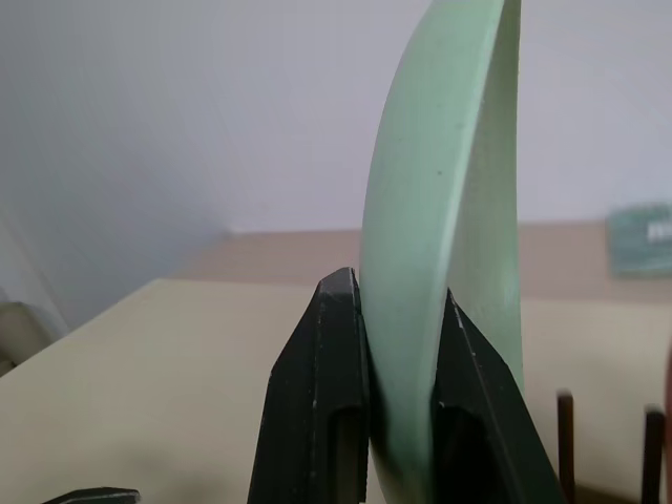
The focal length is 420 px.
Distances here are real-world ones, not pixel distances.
Pixel (x=303, y=341) and pixel (x=392, y=142) sit about 35 mm from each other.
The depth of pixel (x=473, y=91) is 60 mm.
Pixel (x=419, y=38) sits 70 mm from the camera.
Pixel (x=392, y=142) is at a depth of 67 mm.
